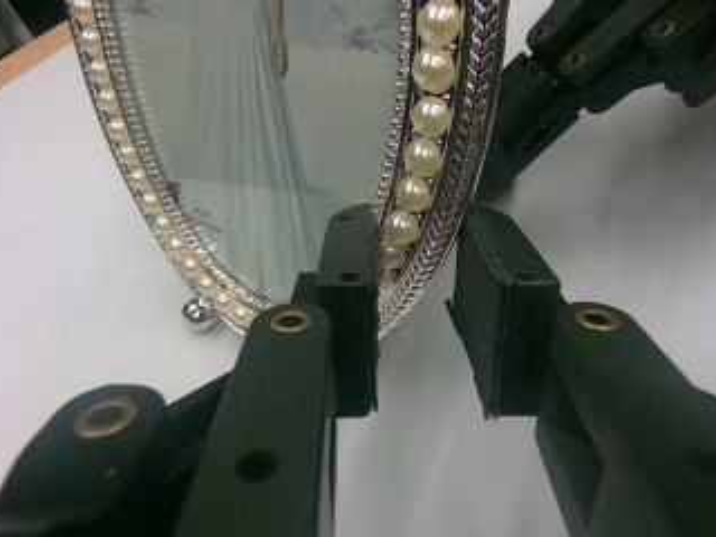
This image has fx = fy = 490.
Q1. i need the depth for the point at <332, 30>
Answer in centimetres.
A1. About 10.3 centimetres

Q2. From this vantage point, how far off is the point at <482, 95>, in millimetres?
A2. About 88 millimetres

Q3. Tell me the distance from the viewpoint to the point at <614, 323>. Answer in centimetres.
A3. About 7.2 centimetres

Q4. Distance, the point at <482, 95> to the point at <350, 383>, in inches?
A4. About 2.3 inches

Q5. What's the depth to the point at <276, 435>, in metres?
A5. About 0.056 metres

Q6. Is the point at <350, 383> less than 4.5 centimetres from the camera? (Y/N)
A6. N

